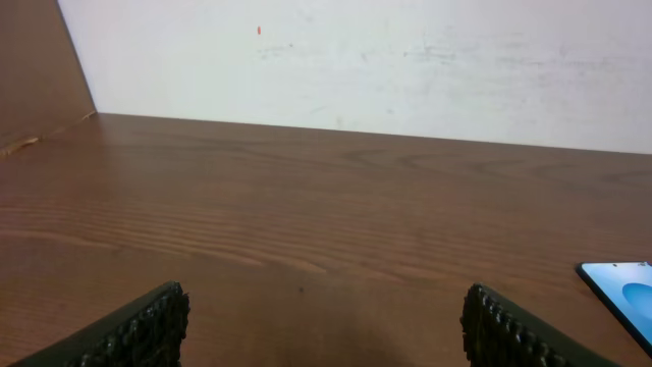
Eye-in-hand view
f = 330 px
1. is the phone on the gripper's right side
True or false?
True
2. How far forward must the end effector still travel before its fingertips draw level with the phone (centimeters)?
16.8cm
